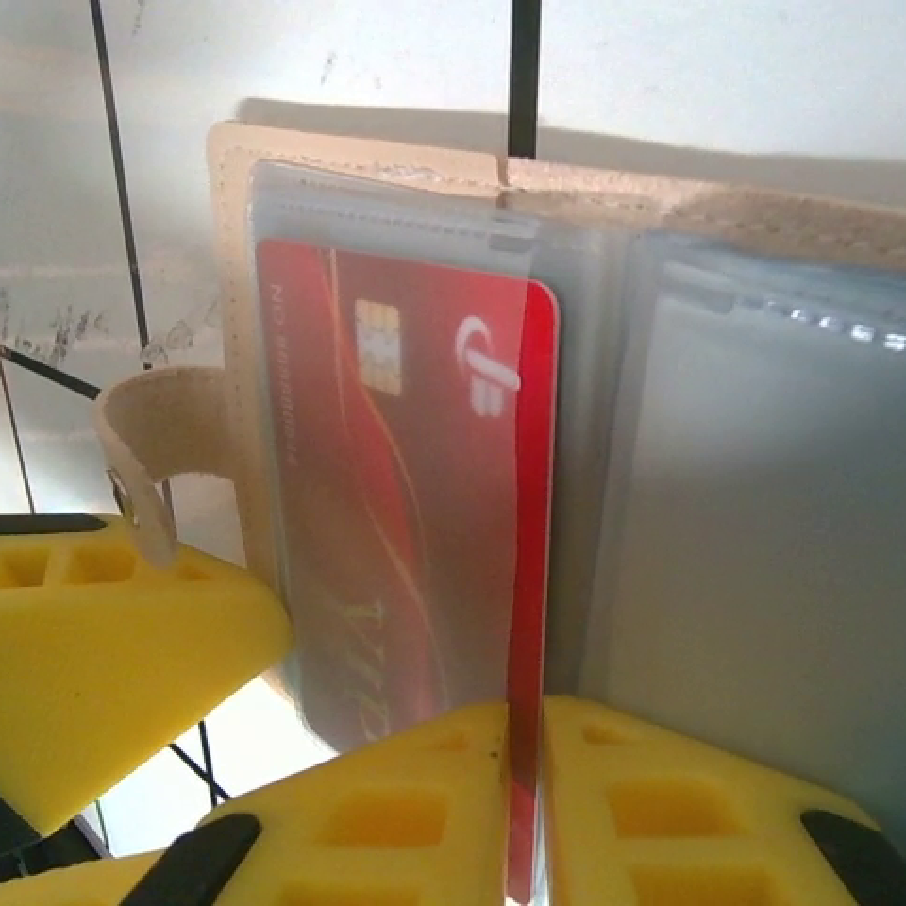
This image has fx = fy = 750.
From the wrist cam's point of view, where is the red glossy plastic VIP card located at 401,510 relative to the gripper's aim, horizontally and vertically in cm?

Left: 1.6 centimetres, up: 2.4 centimetres

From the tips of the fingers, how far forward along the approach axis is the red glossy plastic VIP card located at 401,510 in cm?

Approx. 1.5 centimetres

